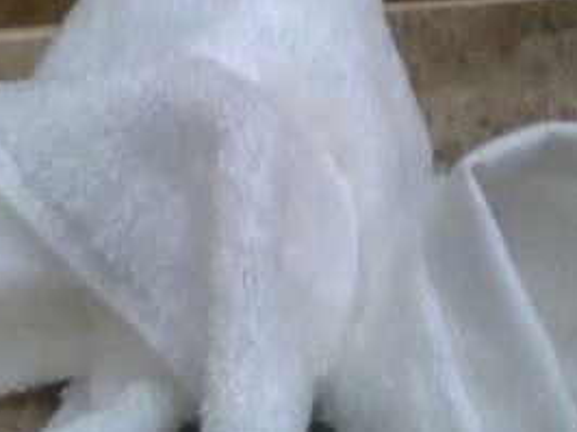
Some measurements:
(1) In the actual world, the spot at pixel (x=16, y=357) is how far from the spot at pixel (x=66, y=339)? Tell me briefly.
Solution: 1.8 centimetres
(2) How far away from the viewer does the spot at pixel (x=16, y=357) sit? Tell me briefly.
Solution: About 20.4 centimetres from the camera.
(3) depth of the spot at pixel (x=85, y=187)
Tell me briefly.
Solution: About 18.5 centimetres.
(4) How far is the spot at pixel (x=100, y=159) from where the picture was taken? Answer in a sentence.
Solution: It's 18.5 centimetres away.
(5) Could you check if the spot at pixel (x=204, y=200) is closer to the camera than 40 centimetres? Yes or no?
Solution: yes
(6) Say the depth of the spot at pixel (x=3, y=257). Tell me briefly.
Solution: About 18.7 centimetres.
